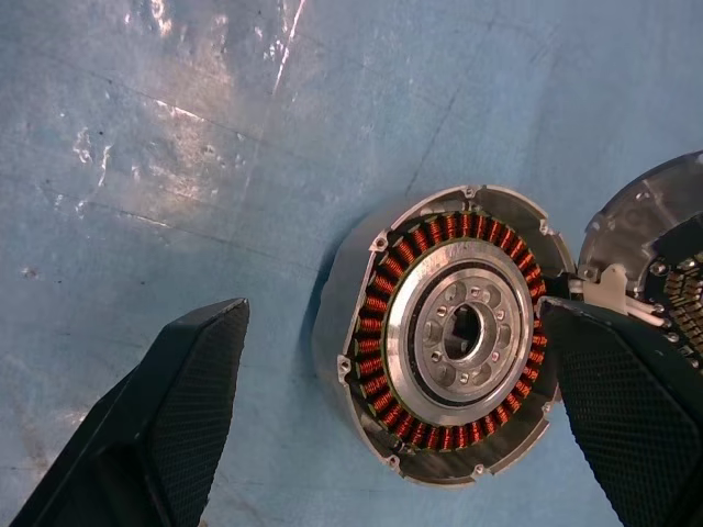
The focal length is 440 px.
What distance separates the surface at (x=620, y=288) from the camera? No need to be exact. -> roughly 16 centimeters
Estimate the distance between the camera and the surface at (x=430, y=145). No need to be exact. -> roughly 20 centimeters
Is it the surface at (x=171, y=403) or the surface at (x=229, y=377) that's closer to the camera? -> the surface at (x=171, y=403)
How far would I have to move to get from the surface at (x=620, y=288) to the surface at (x=171, y=403) in a straight line? No need to be exact. -> roughly 16 centimeters
